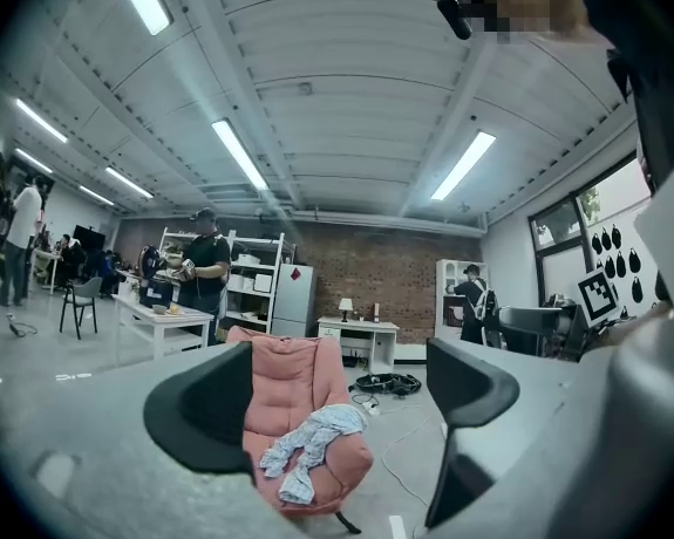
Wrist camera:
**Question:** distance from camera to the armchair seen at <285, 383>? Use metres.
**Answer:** 0.84

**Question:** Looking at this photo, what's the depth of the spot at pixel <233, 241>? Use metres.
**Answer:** 2.79

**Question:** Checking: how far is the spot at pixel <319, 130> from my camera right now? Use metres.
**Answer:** 1.64

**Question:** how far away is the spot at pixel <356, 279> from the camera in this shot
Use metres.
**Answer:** 3.17

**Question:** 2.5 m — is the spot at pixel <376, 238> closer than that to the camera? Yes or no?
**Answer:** no

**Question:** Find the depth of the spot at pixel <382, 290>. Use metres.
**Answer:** 3.10

